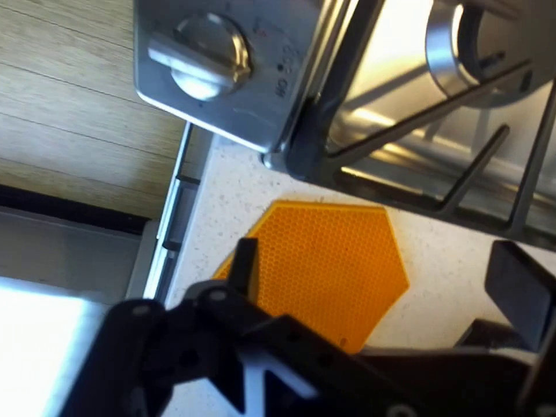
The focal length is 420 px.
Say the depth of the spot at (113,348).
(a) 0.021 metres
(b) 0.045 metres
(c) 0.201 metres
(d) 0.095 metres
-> (d) 0.095 metres
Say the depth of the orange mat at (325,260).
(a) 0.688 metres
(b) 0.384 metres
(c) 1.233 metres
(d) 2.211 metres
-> (b) 0.384 metres
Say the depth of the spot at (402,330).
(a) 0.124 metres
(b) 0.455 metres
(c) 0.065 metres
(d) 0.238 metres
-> (b) 0.455 metres
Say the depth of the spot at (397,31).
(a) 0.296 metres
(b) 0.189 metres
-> (a) 0.296 metres
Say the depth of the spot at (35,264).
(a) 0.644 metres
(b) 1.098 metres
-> (b) 1.098 metres
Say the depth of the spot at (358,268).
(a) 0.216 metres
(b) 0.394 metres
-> (b) 0.394 metres
